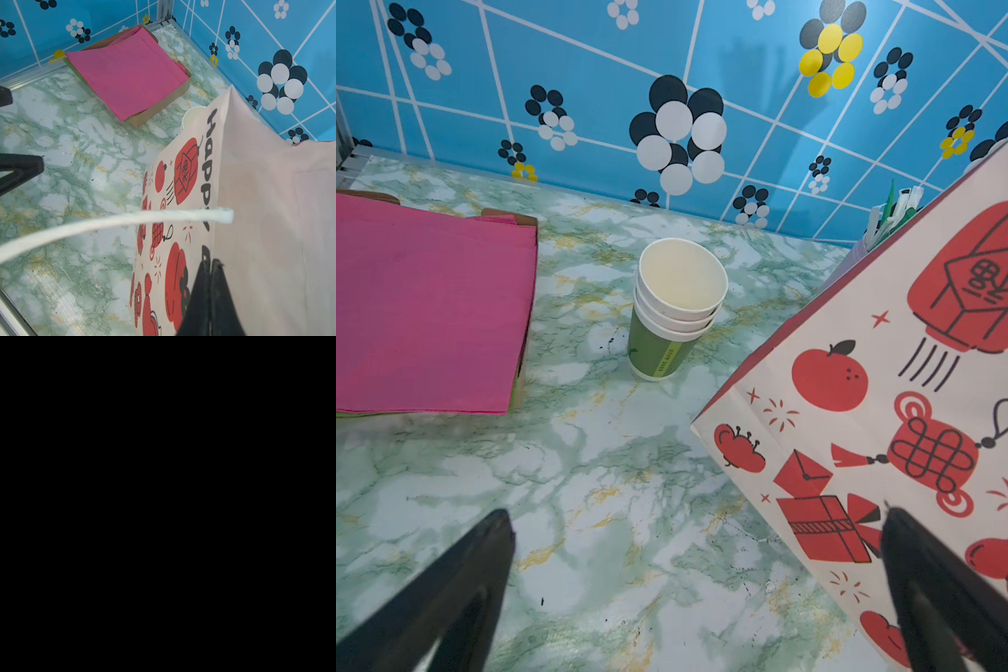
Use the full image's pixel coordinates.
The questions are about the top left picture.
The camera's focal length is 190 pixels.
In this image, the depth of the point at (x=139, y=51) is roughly 21.3 inches.
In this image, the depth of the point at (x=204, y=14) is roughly 22.4 inches.
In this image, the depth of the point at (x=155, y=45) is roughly 21.9 inches.
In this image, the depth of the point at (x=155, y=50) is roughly 21.7 inches.
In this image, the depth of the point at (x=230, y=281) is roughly 6.1 inches.
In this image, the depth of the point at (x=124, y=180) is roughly 18.8 inches.
